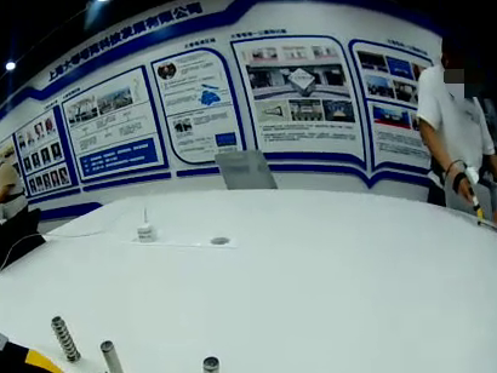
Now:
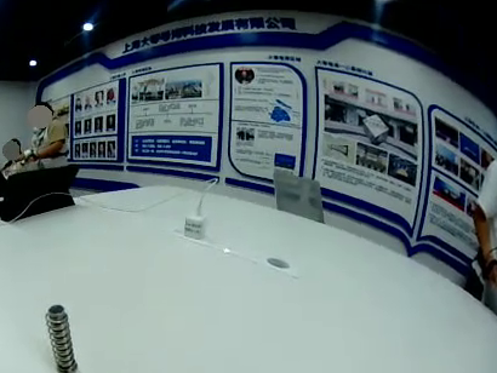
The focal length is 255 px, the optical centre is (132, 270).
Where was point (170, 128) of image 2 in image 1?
[112, 141]
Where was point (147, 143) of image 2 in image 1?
[95, 161]
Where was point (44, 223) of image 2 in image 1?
[26, 266]
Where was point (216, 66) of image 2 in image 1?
[138, 69]
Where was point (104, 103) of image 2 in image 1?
[45, 134]
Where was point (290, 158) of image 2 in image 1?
[230, 134]
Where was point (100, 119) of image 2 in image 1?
[45, 150]
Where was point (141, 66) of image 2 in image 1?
[69, 89]
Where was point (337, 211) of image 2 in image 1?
[288, 169]
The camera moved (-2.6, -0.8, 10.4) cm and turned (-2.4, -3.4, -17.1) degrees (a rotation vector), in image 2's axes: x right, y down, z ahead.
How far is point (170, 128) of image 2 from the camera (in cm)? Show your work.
Same point in image 1: (112, 141)
Lens distortion: too large to triangulate
Depth ≈ 230.4 cm
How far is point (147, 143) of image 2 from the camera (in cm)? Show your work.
Same point in image 1: (95, 161)
Lens distortion: too large to triangulate
Depth ≈ 258.3 cm
